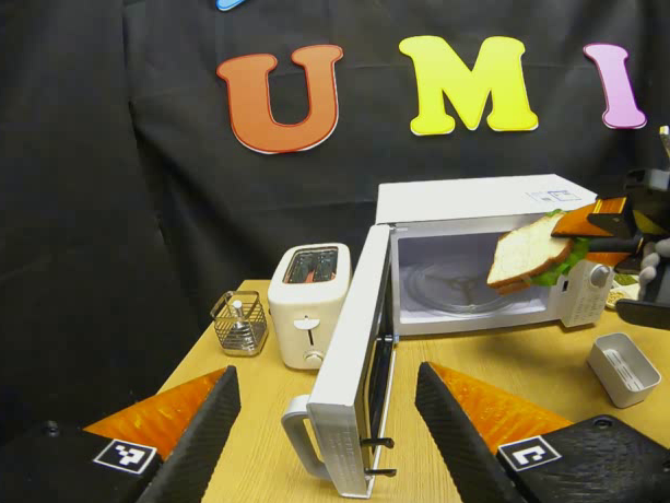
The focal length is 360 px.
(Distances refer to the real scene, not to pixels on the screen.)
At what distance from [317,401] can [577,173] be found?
2.952 feet

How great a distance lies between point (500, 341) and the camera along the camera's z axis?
0.51m

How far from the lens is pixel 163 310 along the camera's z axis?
82.8 cm

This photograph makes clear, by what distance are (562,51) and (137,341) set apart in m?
1.40

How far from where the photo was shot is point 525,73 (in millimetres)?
670

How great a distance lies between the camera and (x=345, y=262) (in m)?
0.54

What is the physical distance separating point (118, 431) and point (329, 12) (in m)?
0.91

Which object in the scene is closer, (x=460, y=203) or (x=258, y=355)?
(x=460, y=203)

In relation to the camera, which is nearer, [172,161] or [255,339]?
[255,339]

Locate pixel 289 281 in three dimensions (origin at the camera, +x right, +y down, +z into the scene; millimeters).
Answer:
(-66, 50, 502)

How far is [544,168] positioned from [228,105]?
2.628 feet

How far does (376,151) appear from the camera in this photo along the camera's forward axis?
30.27 inches

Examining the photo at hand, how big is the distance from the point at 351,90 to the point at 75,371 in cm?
99.7

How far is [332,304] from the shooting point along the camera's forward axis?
1.517 feet

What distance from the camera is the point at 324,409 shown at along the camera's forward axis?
18.7 cm

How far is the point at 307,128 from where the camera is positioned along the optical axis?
750 mm

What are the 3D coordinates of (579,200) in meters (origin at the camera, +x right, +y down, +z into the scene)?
(0.388, -0.082, 0.449)

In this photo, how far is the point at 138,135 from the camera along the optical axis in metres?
0.74

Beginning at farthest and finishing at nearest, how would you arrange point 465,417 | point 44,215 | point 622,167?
point 622,167, point 44,215, point 465,417

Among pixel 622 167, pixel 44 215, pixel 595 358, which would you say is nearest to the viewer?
pixel 595 358

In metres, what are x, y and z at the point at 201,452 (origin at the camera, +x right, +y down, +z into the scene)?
(-0.044, 0.077, 0.092)

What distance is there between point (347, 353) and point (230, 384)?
0.345 feet

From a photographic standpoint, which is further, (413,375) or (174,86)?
(174,86)
